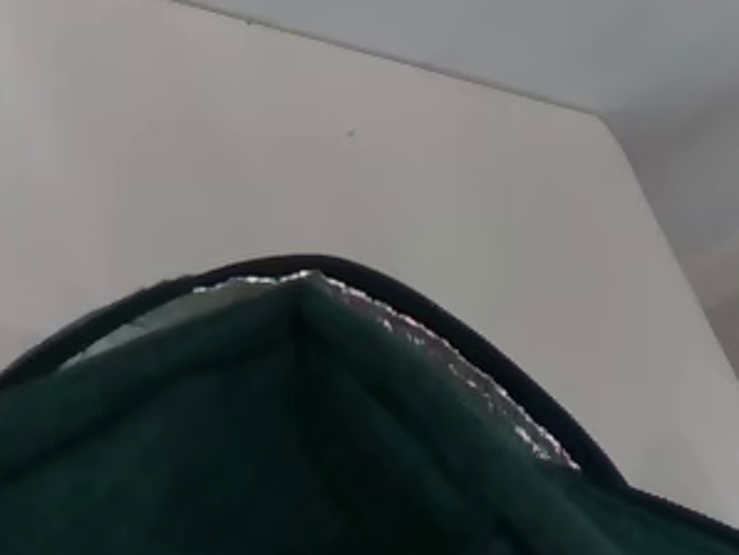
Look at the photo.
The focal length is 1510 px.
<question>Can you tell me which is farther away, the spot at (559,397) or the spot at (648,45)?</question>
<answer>The spot at (648,45).</answer>
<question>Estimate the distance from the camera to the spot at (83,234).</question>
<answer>~0.478 meters.</answer>
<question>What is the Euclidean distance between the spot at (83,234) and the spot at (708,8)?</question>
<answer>~0.462 meters.</answer>
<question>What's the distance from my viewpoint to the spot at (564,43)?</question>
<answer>~0.787 meters.</answer>
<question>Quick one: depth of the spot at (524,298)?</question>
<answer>~0.720 meters.</answer>
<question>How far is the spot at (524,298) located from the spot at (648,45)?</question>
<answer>~0.204 meters.</answer>
